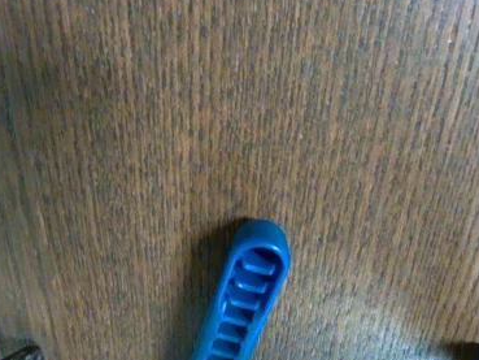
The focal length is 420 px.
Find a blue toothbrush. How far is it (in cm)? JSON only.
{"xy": [256, 268], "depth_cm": 7.5}
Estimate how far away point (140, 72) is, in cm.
7.1
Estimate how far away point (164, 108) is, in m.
0.073
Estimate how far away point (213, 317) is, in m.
0.082
